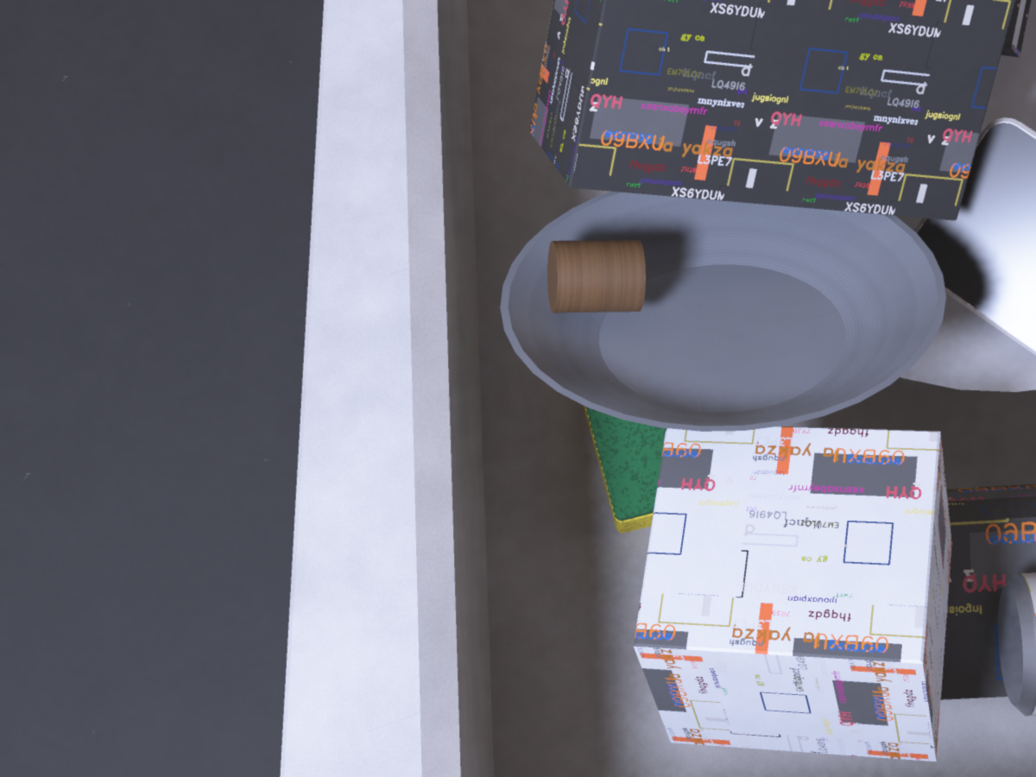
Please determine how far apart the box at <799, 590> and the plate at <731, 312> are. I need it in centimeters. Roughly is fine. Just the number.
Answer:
15
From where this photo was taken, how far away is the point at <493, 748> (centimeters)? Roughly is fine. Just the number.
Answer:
92
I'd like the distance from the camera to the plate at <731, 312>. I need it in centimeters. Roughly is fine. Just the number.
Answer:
86
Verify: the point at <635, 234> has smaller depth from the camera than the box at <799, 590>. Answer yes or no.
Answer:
No
